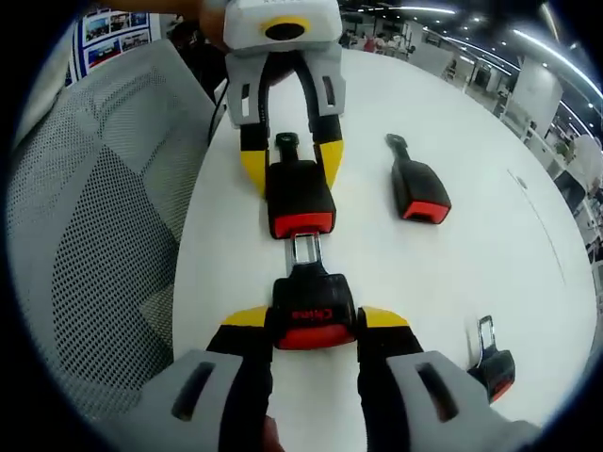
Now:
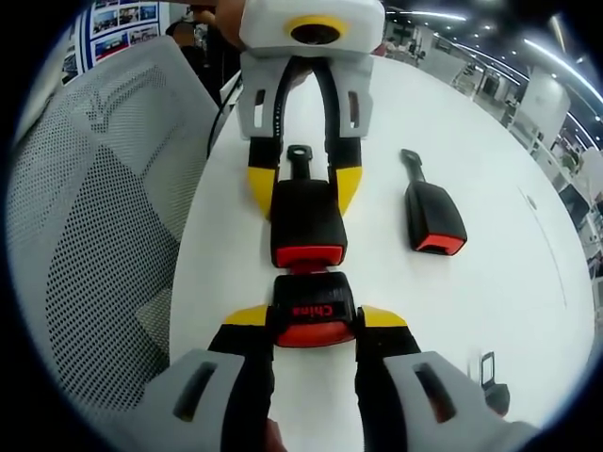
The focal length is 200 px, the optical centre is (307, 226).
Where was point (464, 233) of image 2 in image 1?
[447, 200]
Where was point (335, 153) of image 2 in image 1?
[318, 131]
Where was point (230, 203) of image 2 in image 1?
[228, 188]
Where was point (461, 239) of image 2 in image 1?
[445, 206]
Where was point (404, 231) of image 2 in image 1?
[391, 202]
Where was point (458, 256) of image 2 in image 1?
[446, 226]
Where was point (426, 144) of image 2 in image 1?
[413, 130]
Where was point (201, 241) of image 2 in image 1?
[202, 222]
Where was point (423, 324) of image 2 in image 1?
[417, 287]
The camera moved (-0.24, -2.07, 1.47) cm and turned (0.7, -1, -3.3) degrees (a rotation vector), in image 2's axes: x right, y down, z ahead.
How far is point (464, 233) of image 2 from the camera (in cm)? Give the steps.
Match in image 1: (447, 200)
Lens distortion: too large to triangulate
Estimated depth ≈ 14.3 cm
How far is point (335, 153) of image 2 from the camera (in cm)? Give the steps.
Match in image 1: (318, 131)
Lens distortion: too large to triangulate
Estimated depth ≈ 14.1 cm
